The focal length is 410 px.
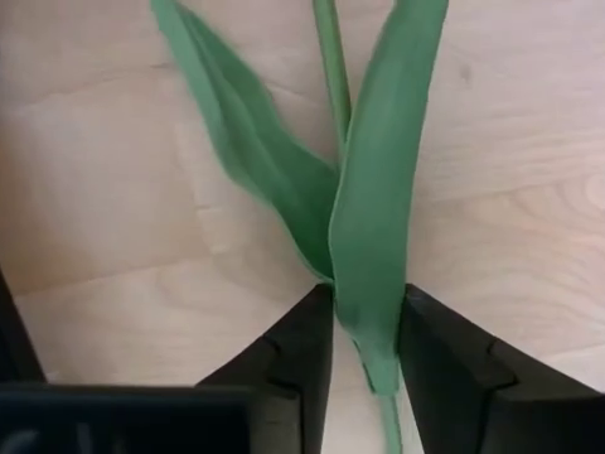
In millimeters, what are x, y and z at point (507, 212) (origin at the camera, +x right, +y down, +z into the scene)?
(55, -4, 107)

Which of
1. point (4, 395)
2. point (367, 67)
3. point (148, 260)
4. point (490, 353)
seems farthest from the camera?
point (148, 260)

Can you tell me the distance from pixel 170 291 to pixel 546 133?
0.354ft

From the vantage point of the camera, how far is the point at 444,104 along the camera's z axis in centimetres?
10.1

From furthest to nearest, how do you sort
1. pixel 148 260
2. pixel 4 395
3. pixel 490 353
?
pixel 148 260 > pixel 490 353 > pixel 4 395

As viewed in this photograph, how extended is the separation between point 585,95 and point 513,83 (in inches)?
0.75

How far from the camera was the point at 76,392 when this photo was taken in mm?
37

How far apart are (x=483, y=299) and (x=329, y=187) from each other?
56 mm

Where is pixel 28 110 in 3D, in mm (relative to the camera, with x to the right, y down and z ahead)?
(-67, -29, 102)

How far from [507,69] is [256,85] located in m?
0.06

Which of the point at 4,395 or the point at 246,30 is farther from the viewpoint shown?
the point at 246,30

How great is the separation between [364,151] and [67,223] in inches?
3.14

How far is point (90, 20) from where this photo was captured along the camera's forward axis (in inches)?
3.82

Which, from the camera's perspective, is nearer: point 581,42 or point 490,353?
point 490,353

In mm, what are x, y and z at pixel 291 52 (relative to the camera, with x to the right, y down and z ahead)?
(-2, -40, 94)

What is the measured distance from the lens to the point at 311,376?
66mm

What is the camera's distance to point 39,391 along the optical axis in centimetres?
3.7

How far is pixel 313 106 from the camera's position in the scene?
9.6 cm

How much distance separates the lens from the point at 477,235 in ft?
0.36

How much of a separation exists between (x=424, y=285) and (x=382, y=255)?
0.084ft

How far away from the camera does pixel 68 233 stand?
4.31 inches

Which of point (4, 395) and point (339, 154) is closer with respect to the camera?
point (4, 395)

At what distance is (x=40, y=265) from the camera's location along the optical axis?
0.11 m
